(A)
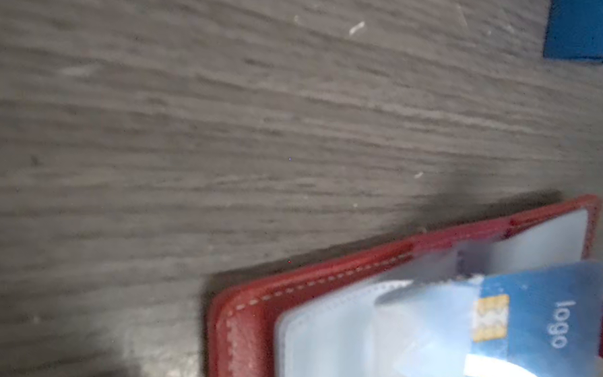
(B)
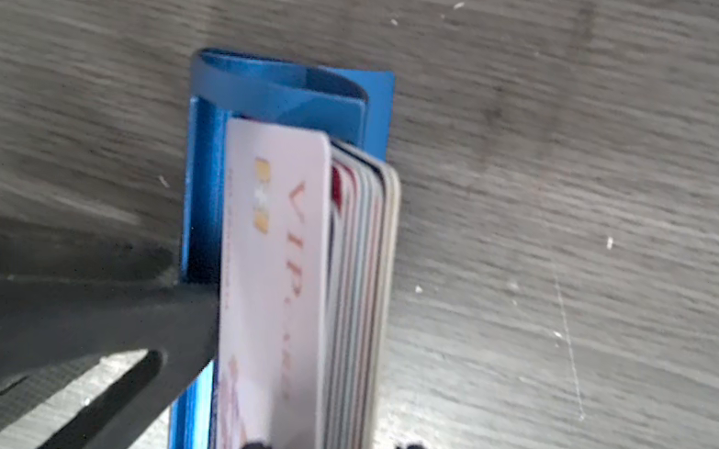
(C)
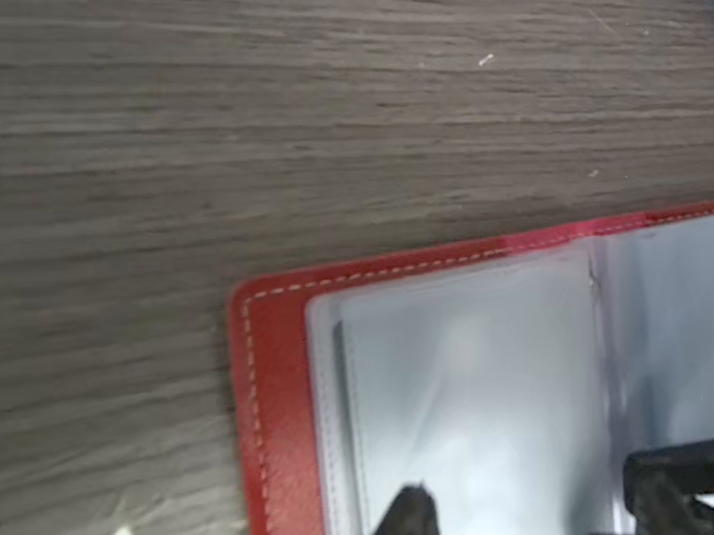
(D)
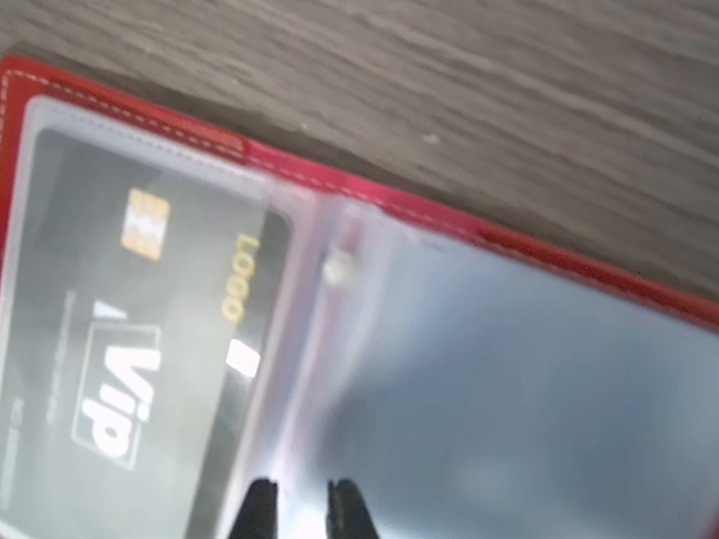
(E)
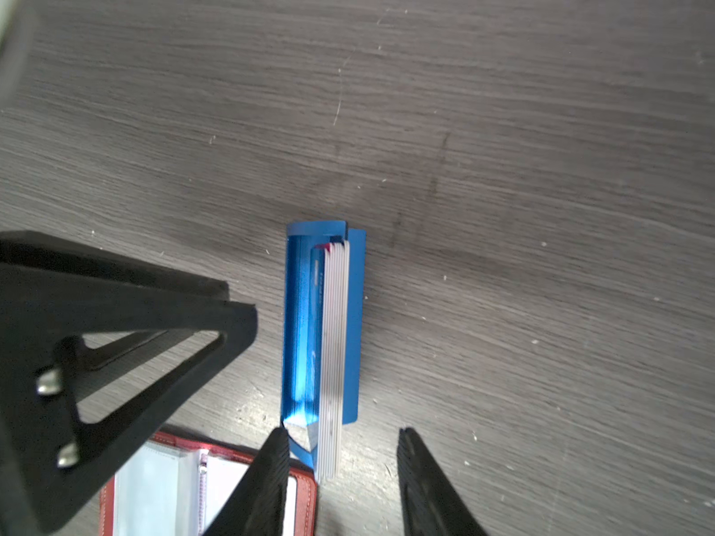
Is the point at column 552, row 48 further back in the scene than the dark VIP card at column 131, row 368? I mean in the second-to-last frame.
no
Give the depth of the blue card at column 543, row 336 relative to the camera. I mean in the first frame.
4.4 in
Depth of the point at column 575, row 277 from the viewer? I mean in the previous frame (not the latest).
3.7 in
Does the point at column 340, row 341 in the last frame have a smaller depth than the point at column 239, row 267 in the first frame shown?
no
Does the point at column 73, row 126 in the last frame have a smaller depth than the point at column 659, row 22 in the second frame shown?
no
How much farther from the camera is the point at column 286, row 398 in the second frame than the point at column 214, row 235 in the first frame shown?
0.8 in
